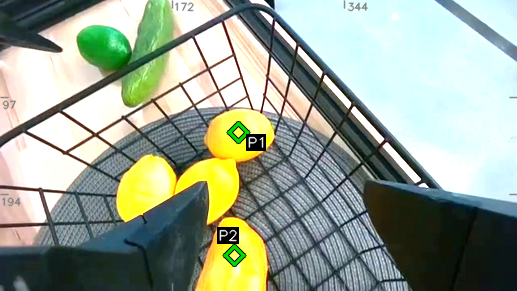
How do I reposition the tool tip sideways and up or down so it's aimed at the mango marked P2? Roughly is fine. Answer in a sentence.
The lateral and vertical move bringing the gripper in line with the mango marked P2 is 3cm to the left and 9cm down.
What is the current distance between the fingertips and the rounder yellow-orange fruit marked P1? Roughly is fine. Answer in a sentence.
The rounder yellow-orange fruit marked P1 sits 14cm from the gripper's fingertips.
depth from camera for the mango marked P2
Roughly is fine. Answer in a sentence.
The distance between the lens and the mango marked P2 is 20cm.
